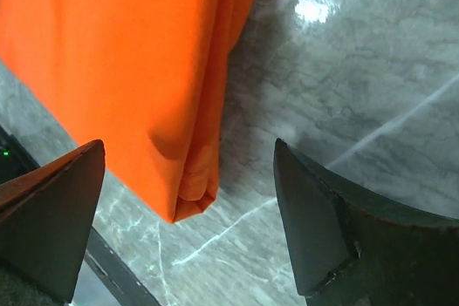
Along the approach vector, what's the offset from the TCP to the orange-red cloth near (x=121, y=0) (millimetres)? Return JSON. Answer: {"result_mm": 40}
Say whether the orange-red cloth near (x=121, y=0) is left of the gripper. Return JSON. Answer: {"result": true}
